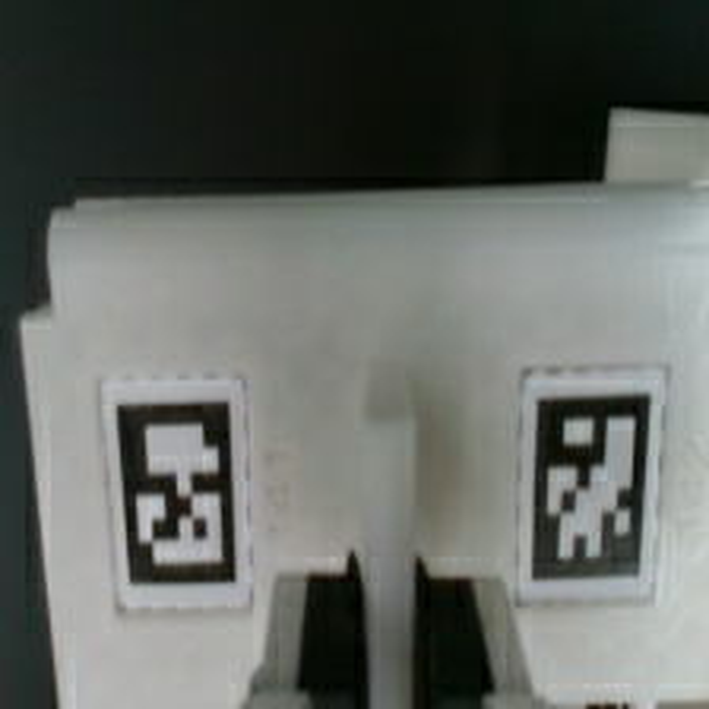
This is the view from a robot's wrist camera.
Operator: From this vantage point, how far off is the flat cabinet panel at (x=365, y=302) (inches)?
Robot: 4.5 in.
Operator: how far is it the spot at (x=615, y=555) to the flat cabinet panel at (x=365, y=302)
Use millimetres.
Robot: 72 mm.
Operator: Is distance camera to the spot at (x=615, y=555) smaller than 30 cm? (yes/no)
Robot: Yes.
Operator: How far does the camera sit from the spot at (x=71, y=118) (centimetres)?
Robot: 18.4 cm.
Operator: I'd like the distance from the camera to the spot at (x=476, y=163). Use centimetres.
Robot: 18.0 cm.
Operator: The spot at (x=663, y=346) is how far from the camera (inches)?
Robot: 4.6 in.
